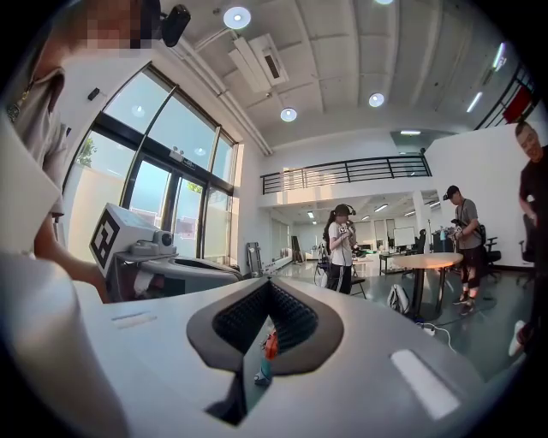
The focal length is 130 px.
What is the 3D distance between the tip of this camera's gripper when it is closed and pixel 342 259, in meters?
1.61

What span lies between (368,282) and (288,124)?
6.10m

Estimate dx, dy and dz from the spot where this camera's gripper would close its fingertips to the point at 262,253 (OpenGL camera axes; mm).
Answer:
(-306, -1369, -4417)

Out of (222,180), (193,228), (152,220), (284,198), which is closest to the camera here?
(152,220)

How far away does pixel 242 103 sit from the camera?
3775 mm

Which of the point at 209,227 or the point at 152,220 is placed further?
the point at 209,227

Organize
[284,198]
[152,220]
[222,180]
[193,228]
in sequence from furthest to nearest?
1. [284,198]
2. [222,180]
3. [193,228]
4. [152,220]

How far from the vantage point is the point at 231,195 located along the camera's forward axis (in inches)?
147.87

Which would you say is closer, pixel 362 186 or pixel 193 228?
pixel 193 228

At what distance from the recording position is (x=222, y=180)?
3.35 m

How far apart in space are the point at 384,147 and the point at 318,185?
9.298 ft

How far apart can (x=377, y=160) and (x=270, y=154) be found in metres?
3.97

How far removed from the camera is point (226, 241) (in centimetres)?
342.6

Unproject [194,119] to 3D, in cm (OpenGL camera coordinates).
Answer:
(-194.0, 241.3, -258.1)

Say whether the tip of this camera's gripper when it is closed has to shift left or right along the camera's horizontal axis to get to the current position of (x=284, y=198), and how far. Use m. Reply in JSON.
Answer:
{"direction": "right", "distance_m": 0.458}

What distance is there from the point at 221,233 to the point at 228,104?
11.531 feet

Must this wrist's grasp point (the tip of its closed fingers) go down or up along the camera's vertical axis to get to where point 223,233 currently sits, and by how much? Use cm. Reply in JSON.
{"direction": "down", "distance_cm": 46.2}

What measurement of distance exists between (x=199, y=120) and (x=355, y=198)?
496.5 centimetres

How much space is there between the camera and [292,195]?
4218 millimetres

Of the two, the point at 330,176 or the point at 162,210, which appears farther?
the point at 330,176

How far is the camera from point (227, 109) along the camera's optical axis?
2.94 meters

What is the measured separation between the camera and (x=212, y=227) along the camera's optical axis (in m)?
3.03

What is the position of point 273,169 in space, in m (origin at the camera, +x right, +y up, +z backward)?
(0.093, 1.706, -4.848)

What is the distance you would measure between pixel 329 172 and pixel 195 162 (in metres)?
3.93

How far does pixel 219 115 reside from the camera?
3.02 m

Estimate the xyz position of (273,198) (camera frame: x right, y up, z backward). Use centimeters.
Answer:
(8.3, 55.5, -446.0)

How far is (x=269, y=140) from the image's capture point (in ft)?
16.38
